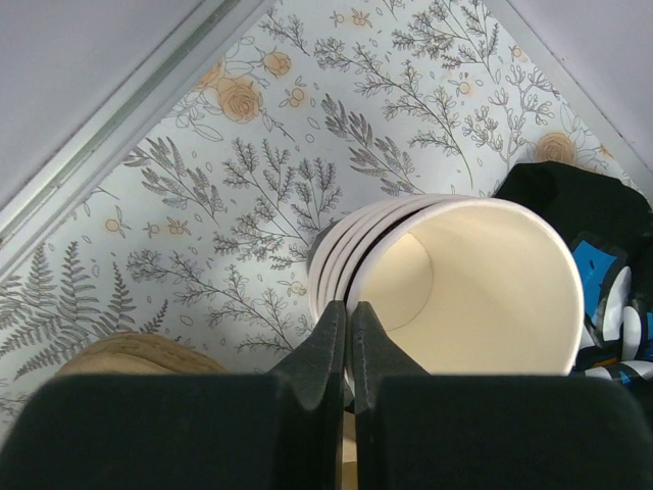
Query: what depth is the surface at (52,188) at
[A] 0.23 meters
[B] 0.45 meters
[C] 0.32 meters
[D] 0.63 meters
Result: C
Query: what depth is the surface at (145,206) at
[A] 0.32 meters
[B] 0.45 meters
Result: A
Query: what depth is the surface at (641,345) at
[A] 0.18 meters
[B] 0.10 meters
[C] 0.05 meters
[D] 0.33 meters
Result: D
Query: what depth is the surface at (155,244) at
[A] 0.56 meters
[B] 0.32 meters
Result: B
